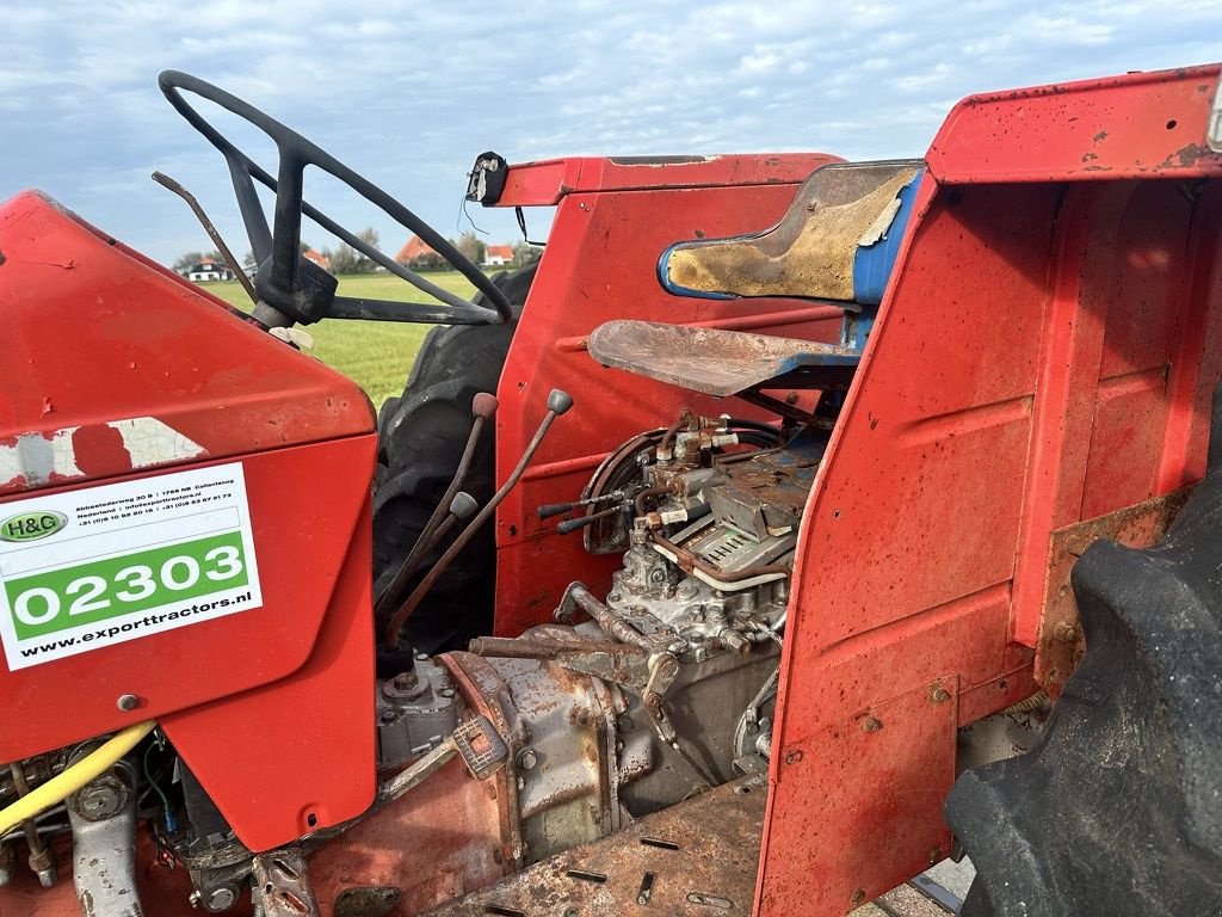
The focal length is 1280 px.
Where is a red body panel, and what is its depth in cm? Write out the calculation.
Location: (592, 297)
Endpoints: (497, 631), (702, 161)
Apparent size = √((702 - 497)² + (631 - 161)²) = 513 px
True size ≈ 80.1 cm
Distance = focal length · true size / apparent size = 1280 · 80.1 / 513 = 199.9 cm
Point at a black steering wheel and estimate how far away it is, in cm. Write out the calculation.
Location: (285, 234)
Endpoints: (158, 82), (486, 324)
Apparent size = √((486 - 158)² + (324 - 82)²) = 408 px
True size ≈ 46.3 cm
Distance = focal length · true size / apparent size = 1280 · 46.3 / 408 = 145.3 cm
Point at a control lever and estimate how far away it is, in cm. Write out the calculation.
Location: (480, 518)
Endpoints: (386, 644), (568, 397)
Apparent size = √((568 - 386)² + (644 - 397)²) = 307 px
True size ≈ 38.2 cm
Distance = focal length · true size / apparent size = 1280 · 38.2 / 307 = 159.3 cm
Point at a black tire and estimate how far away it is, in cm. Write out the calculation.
Location: (433, 467)
Endpoints: (421, 647), (499, 276)
Apparent size = √((499 - 421)² + (647 - 276)²) = 379 px
True size ≈ 59.5 cm
Distance = focal length · true size / apparent size = 1280 · 59.5 / 379 = 200.9 cm
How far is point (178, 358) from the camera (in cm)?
129.9
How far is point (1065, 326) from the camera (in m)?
1.464
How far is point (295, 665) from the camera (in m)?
1.400
